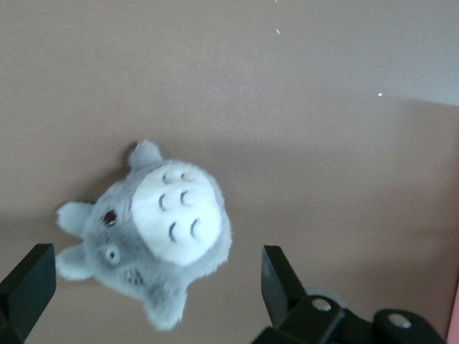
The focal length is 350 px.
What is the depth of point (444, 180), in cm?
38.0
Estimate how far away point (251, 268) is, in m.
0.299
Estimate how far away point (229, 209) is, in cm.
28.6
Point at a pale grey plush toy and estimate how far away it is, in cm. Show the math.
Position in the image: (154, 235)
Endpoints: (113, 288), (182, 161)
Size in the image = √((182 - 113)² + (288 - 161)²) = 145 px
True size ≈ 8.0 cm
Distance from the camera = focal length · true size / size in the image = 350 · 8.0 / 145 = 19.3 cm
